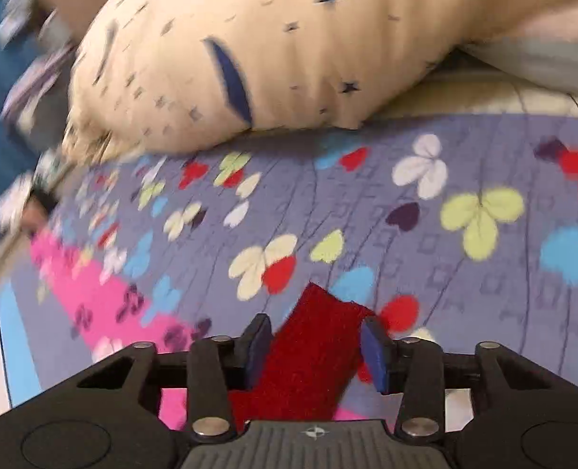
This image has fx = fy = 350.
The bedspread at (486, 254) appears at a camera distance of 219 mm.
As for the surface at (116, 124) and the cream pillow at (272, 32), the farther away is the surface at (116, 124).
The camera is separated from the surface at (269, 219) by 389 mm.
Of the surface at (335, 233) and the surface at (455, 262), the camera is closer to the surface at (455, 262).
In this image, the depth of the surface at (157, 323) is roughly 375 mm.
